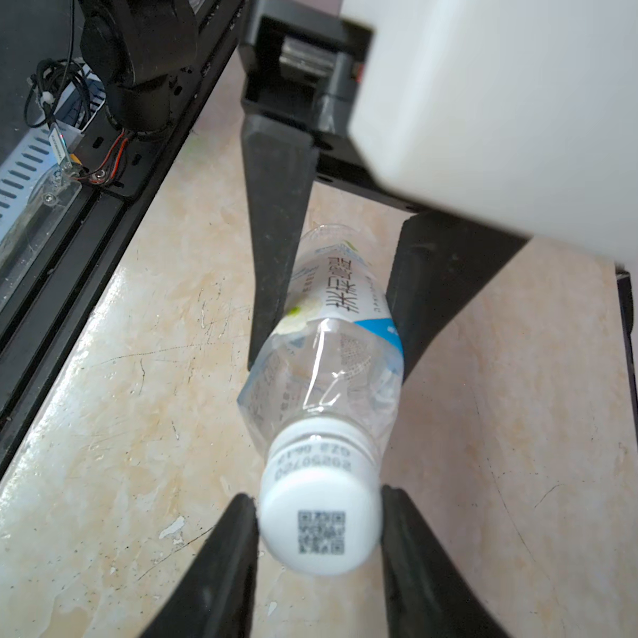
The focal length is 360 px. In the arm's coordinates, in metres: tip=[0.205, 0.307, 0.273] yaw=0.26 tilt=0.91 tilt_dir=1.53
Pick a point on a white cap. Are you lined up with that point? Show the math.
White cap: pixel (319, 525)
Going straight down, the gripper lands at: (319, 510)
Offset right in the picture ~ -0.004 m
Offset up in the picture ~ -0.001 m
Picture right, in the arm's axes = (cos(yaw), sin(yaw)) = (cos(0.26), sin(0.26)) = (0.966, 0.257)
Picture up, in the arm's axes = (-sin(yaw), cos(yaw)) = (-0.257, 0.966)
Move = offset right * picture right + offset up * picture up = -0.004 * (0.966, 0.257) + (-0.001) * (-0.257, 0.966) = (-0.004, -0.002) m
Target = tip + move = (0.205, 0.307) + (-0.004, -0.002) = (0.201, 0.305) m
Distance to move = sqrt((-0.004)**2 + (-0.002)**2) = 0.004 m
Lined up (within 0.02 m)? 0.004 < 0.02, so yes
